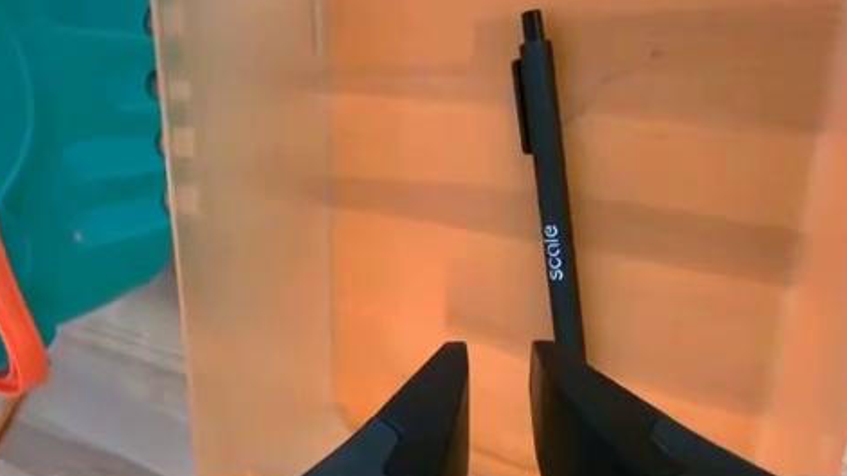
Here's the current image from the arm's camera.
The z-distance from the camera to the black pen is 181 mm.
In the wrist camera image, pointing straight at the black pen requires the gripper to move up.
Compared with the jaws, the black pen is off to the right.
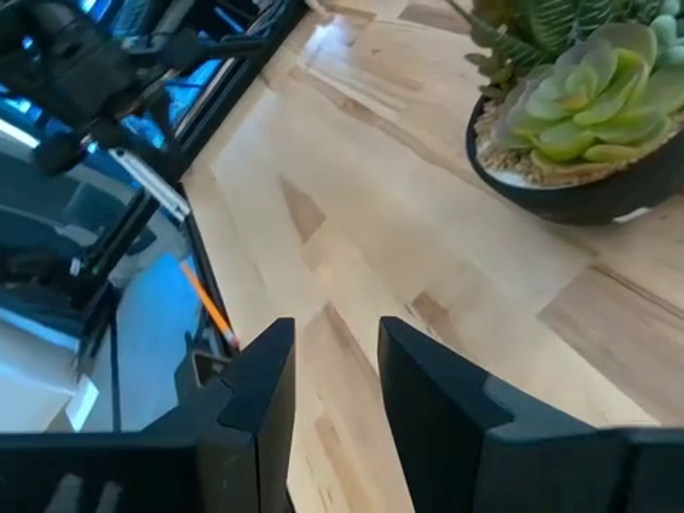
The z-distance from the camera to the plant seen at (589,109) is 175 mm.
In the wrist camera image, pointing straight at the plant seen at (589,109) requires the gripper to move up.
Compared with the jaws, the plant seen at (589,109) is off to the right.
